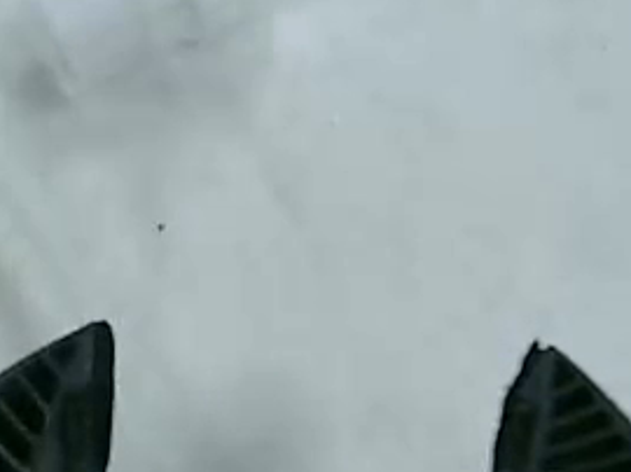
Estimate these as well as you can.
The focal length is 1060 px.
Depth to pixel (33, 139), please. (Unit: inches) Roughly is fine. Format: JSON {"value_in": 7}
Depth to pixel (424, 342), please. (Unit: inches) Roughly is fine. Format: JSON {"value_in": 7}
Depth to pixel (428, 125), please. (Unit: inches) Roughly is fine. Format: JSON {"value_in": 8}
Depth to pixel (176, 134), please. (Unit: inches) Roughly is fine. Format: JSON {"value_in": 8}
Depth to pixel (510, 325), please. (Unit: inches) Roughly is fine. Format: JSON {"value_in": 7}
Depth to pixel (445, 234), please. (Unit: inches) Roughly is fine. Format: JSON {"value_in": 8}
